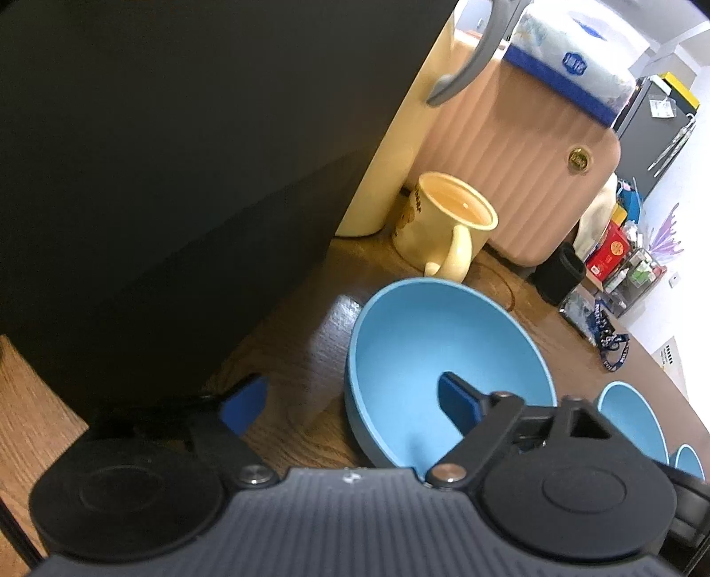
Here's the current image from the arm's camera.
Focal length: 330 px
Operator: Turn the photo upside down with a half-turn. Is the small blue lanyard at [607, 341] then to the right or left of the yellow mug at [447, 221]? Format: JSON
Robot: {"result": "left"}
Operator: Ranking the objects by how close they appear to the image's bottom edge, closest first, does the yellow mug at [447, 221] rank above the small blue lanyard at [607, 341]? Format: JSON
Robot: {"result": "no"}
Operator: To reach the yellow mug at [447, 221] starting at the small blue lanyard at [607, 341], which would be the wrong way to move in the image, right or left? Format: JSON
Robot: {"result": "right"}
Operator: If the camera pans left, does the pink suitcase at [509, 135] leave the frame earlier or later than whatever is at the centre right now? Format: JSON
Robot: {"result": "earlier"}
